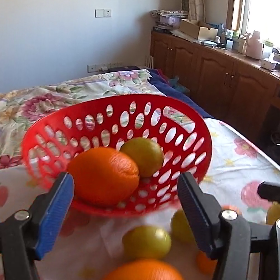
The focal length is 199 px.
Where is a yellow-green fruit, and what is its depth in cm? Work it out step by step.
Location: (143, 156)
Endpoints: (132, 138), (157, 170)
Size in the image = √((157 − 132)² + (170 − 138)²) = 41 px
Physical size ≈ 6.1 cm
Distance = focal length × physical size / size in the image = 199 × 6.1 / 41 = 29.6 cm
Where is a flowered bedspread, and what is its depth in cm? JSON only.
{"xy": [63, 100], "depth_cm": 108.6}
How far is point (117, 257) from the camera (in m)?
0.201
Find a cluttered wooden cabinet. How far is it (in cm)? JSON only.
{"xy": [225, 71], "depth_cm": 138.3}
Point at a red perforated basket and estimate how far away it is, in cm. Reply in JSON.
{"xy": [50, 136], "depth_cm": 28.4}
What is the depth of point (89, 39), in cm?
190.7
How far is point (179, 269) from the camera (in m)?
0.186
